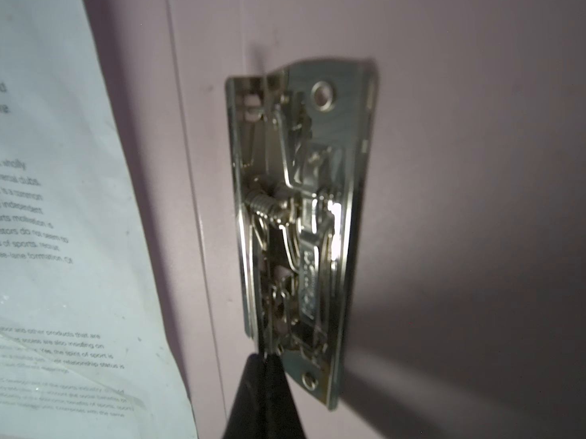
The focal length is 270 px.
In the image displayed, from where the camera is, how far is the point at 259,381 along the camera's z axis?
0.078 meters

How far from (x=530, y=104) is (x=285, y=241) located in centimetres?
5.3

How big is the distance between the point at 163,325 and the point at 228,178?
2.94 inches

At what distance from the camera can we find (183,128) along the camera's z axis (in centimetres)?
7.3

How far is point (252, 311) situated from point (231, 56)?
69 millimetres

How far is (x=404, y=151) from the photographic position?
0.055m

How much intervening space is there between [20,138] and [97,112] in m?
0.032

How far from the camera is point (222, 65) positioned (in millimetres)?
63

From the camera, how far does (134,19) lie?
62 mm

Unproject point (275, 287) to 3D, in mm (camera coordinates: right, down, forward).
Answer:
(-6, 19, 83)

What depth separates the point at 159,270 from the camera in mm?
98

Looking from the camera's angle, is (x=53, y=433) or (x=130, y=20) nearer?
(x=130, y=20)

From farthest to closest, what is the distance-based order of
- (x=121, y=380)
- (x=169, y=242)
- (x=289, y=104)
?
1. (x=121, y=380)
2. (x=169, y=242)
3. (x=289, y=104)

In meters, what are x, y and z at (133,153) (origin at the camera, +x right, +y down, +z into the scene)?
(-0.049, -0.019, 0.078)

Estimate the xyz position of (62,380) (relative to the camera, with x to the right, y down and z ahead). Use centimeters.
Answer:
(-12.9, 8.4, 13.9)

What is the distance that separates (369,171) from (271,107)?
2.6 centimetres

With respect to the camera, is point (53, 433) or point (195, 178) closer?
point (195, 178)

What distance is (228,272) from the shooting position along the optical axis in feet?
0.304

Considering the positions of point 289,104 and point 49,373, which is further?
point 49,373

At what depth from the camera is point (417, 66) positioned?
0.159 feet

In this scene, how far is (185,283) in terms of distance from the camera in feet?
0.327

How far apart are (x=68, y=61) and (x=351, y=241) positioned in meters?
0.088

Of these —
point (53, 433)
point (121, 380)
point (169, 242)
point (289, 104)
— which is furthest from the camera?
point (53, 433)
